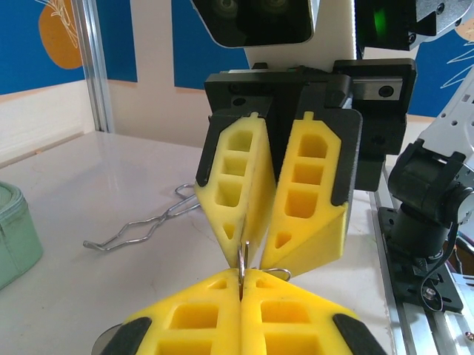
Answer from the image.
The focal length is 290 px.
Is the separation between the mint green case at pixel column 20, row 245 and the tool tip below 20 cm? no
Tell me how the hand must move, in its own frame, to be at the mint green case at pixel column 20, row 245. 25.1 cm to the left; 14.1 cm down; 19.1 cm forward
